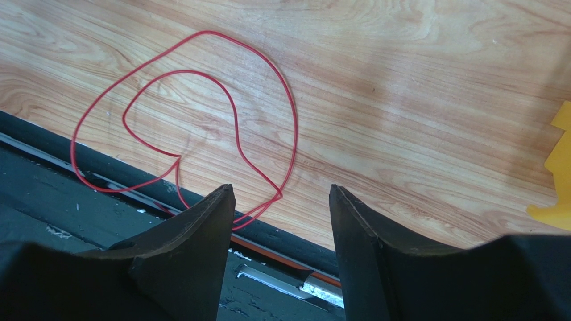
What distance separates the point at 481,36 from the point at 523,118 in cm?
5.5

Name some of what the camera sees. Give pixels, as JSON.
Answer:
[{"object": "lone red cable", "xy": [295, 133]}]

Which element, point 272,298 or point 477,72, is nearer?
point 477,72

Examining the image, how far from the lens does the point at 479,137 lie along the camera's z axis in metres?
0.18

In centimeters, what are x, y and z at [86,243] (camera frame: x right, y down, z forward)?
(-19.4, 8.3, 28.3)

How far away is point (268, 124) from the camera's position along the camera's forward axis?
0.674ft

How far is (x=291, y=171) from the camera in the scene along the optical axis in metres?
0.21

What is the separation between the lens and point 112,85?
0.735 feet

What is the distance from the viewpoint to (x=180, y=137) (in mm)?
226

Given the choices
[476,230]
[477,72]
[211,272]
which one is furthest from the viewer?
[476,230]

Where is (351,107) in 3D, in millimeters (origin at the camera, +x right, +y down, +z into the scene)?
(46, -34, 189)

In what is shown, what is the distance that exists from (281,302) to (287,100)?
17.7cm

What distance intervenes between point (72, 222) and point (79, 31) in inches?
7.11

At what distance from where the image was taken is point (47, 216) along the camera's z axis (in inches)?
11.25

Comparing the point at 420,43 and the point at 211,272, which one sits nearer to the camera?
the point at 211,272

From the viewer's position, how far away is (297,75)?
0.622 feet

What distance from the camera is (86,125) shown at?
243 millimetres
